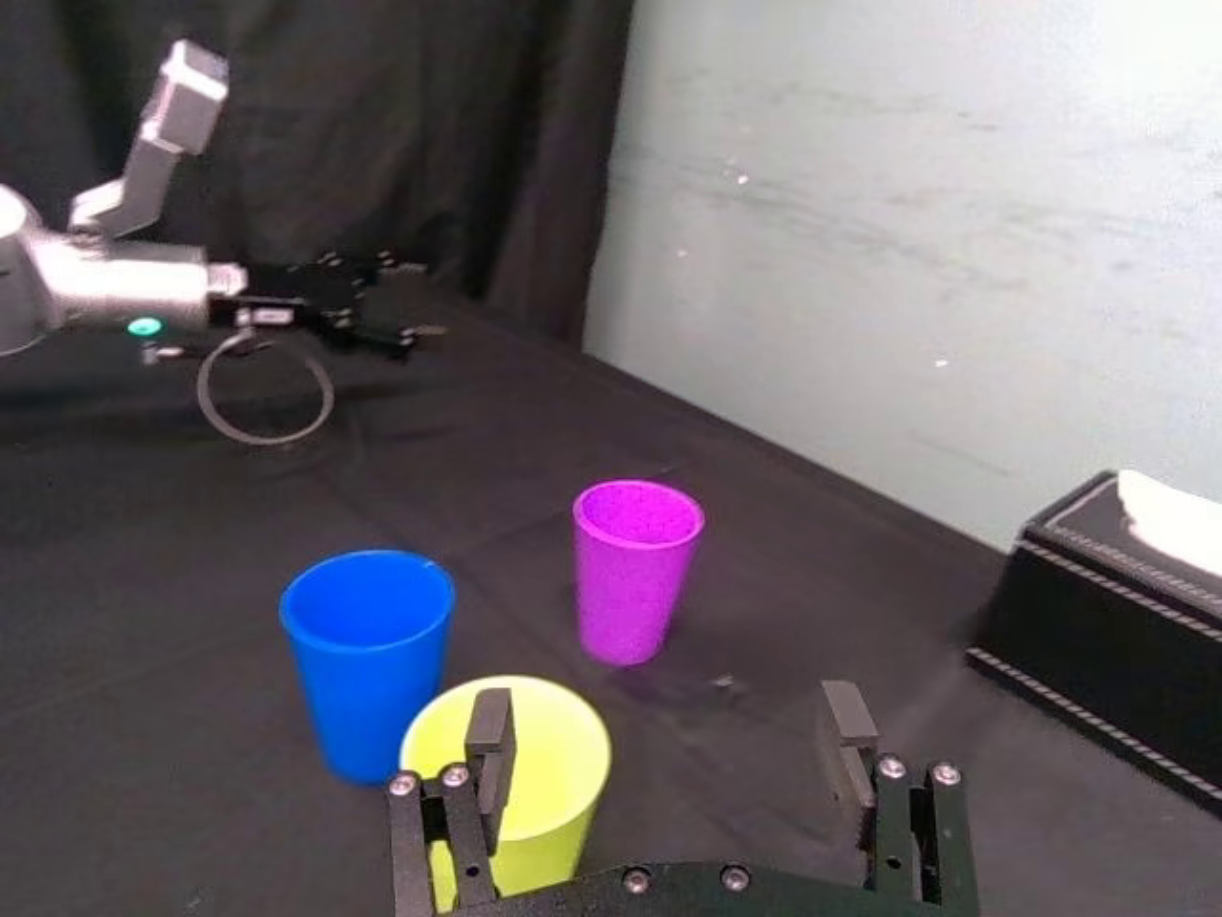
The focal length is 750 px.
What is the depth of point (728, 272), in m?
0.996
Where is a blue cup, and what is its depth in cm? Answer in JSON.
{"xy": [367, 652], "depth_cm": 26.7}
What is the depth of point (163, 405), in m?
0.601
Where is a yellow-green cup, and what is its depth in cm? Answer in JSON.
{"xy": [545, 767], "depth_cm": 26.7}
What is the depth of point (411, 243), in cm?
98.7
